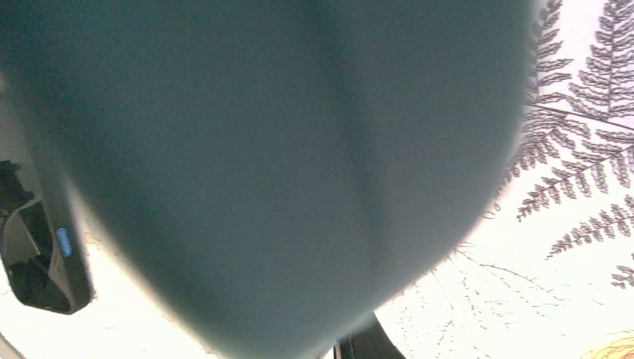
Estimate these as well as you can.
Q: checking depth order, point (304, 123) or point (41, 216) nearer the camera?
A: point (304, 123)
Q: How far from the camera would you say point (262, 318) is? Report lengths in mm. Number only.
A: 162
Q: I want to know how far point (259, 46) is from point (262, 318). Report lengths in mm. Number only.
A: 128
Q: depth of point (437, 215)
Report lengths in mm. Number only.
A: 128
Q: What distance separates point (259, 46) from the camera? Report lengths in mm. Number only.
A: 132
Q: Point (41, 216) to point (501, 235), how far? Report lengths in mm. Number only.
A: 268
